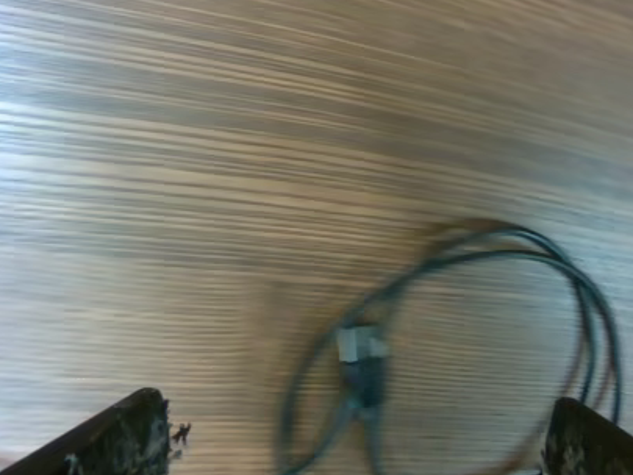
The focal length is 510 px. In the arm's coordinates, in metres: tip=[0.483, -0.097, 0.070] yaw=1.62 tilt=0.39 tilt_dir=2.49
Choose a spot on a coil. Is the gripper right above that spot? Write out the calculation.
Coil: at (363, 346)
Where the gripper would land: (301, 301)
Gap right in the picture ≈ 0.022 m
Gap up in the picture ≈ -0.018 m
Picture right, in the arm's axes = (cos(yaw), sin(yaw)) = (cos(1.62), sin(1.62)) = (-0.049, 0.999)
Picture up, in the arm's axes = (-sin(yaw), cos(yaw)) = (-0.999, -0.049)
Move = gap right × picture right + gap up × picture up = 0.022 × (-0.049, 0.999) + (-0.018) × (-0.999, -0.049) = (0.017, 0.023) m
Goal = tip + move = (0.483, -0.097) + (0.017, 0.023) = (0.500, -0.074) m
Length of the move = √(0.017² + 0.023²) = 0.029 m
Lined up (within 0.02 m)? 0.029 ≥ 0.02, so no
